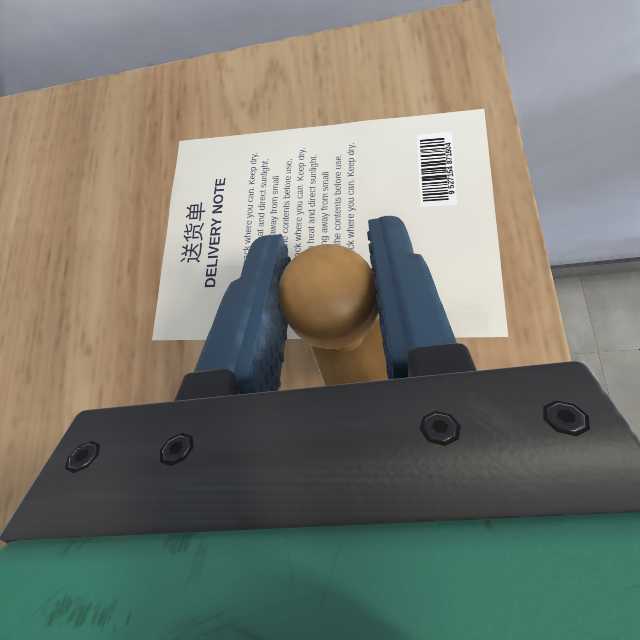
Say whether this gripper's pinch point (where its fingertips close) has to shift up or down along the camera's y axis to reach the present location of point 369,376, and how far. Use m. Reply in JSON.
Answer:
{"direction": "down", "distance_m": 0.044}

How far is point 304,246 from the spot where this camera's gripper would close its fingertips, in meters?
0.112

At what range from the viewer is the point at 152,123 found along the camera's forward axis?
274 millimetres

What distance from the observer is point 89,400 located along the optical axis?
0.226 meters

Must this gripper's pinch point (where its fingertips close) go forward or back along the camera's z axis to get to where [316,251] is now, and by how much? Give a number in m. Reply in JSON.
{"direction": "back", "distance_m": 0.025}

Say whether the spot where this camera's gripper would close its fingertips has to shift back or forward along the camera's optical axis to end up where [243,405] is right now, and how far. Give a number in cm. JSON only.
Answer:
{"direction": "back", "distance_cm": 6.5}

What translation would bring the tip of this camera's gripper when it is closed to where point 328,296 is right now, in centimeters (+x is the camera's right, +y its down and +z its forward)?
(-0.1, 1.7, -3.1)

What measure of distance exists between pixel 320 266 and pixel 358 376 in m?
0.061

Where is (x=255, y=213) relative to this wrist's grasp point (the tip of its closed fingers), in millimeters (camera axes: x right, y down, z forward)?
(-46, -48, 120)

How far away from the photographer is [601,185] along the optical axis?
0.559 m

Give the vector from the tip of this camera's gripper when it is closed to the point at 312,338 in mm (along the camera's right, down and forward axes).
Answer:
(-5, 27, -25)

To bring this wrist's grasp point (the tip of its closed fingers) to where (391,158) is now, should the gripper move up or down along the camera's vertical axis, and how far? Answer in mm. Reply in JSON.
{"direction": "up", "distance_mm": 81}

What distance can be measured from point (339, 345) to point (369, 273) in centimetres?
2.1

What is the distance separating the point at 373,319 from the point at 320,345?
0.053 ft

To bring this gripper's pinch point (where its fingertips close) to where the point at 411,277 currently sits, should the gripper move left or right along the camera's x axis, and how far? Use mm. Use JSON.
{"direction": "right", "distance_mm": 18}

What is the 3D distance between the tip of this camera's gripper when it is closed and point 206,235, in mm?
150

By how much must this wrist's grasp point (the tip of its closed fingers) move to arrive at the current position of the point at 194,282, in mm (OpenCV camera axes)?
(-84, -2, 115)

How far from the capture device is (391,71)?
25.0 cm

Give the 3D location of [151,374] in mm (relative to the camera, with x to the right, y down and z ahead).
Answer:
(-104, 34, 224)

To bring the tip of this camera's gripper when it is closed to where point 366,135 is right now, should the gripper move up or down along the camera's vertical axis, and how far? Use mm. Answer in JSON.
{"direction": "up", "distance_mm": 99}
